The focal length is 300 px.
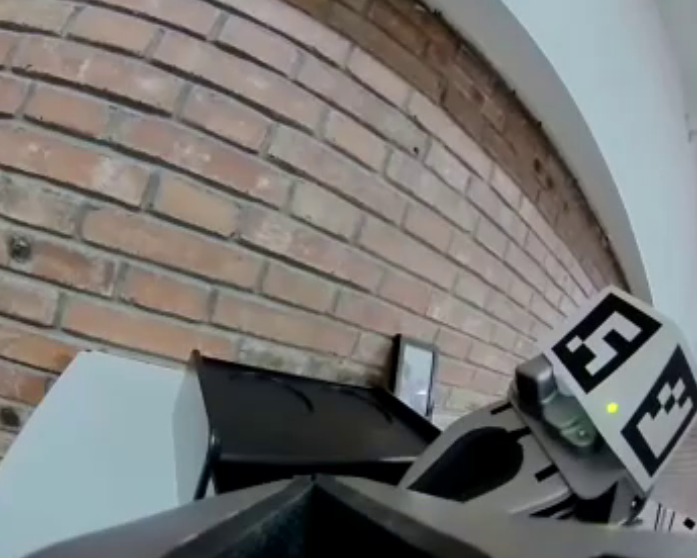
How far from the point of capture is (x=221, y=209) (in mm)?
365

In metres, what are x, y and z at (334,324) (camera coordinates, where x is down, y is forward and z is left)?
(0.071, 0.470, 0.021)

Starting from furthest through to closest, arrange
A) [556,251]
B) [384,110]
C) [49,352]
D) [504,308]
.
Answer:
[556,251] → [504,308] → [384,110] → [49,352]

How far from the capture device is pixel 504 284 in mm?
674

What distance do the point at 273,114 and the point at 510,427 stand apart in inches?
16.76

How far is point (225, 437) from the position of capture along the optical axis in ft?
0.535

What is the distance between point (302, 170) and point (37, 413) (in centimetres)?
40.8

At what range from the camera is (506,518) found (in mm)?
62

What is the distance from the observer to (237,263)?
0.384m

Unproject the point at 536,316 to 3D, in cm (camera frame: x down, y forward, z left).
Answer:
(9.1, 77.8, -51.4)

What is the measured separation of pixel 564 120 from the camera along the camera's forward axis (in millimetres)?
557

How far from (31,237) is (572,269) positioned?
1218 millimetres

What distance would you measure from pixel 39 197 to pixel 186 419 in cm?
32.0

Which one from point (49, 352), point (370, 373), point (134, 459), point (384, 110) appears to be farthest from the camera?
point (370, 373)

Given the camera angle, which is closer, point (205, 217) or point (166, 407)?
point (166, 407)

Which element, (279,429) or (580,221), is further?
(580,221)

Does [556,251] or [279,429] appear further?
[556,251]

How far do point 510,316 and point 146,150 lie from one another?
0.787 m

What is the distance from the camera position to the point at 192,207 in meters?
0.347

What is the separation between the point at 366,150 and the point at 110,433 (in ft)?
1.568

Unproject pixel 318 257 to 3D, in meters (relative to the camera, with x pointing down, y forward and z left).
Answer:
(-0.031, 0.441, 0.043)

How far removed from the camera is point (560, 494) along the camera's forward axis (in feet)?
0.375

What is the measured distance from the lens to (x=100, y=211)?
291mm
